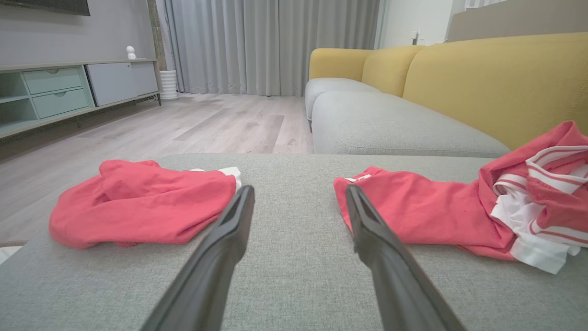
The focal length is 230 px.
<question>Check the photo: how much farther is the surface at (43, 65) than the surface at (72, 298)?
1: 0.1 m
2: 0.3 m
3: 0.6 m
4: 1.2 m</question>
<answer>4</answer>
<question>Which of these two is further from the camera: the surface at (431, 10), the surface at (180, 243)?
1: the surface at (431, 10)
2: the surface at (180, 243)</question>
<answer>1</answer>
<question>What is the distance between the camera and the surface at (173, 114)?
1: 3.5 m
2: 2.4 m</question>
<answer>2</answer>
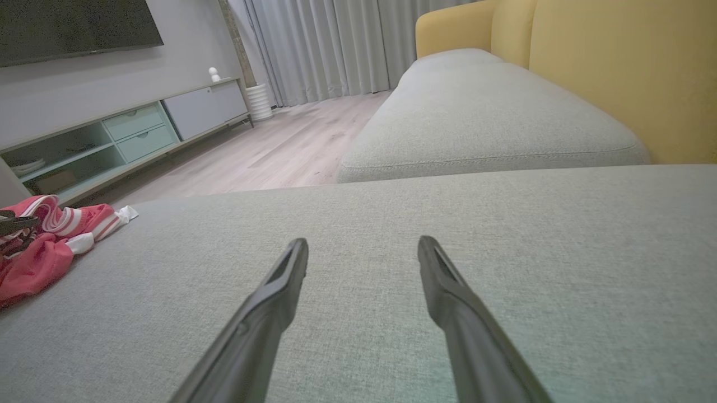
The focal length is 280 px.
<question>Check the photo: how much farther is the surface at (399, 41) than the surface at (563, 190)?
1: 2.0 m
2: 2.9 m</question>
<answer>2</answer>
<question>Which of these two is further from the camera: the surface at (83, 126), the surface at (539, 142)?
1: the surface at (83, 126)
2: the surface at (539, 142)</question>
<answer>1</answer>
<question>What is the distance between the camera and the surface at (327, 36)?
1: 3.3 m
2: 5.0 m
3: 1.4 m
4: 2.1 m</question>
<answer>1</answer>
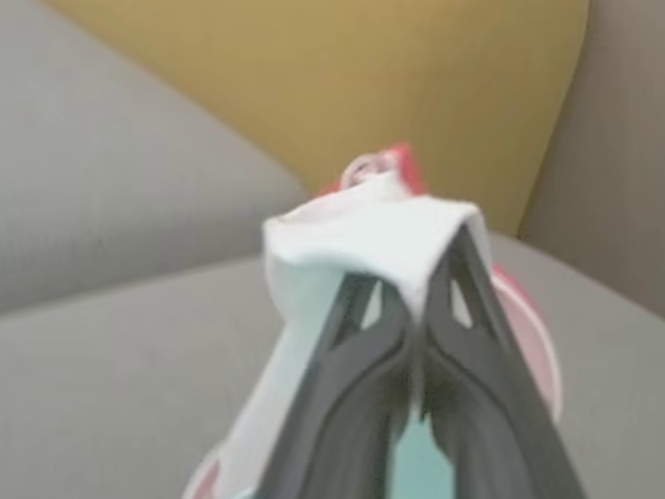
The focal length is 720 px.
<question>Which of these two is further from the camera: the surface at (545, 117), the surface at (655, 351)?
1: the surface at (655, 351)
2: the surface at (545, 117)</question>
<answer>2</answer>
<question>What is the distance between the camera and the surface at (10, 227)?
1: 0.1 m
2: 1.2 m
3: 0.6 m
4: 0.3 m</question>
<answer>3</answer>
